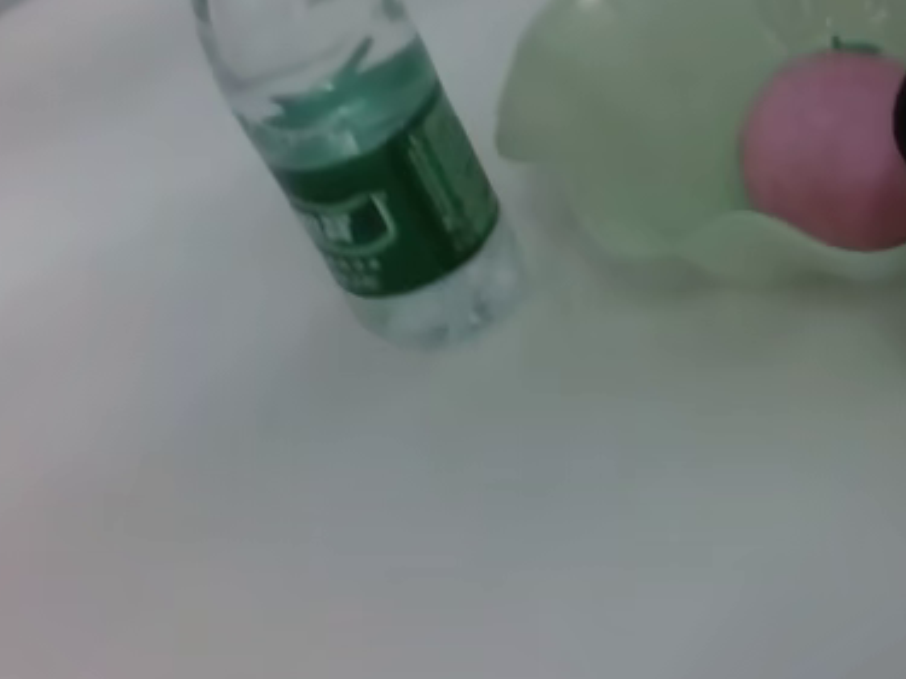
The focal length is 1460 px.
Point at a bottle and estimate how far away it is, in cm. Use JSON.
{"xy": [341, 114], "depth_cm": 41.8}
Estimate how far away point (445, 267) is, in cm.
45.5
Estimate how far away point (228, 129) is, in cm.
63.5
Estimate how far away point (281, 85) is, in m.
0.41
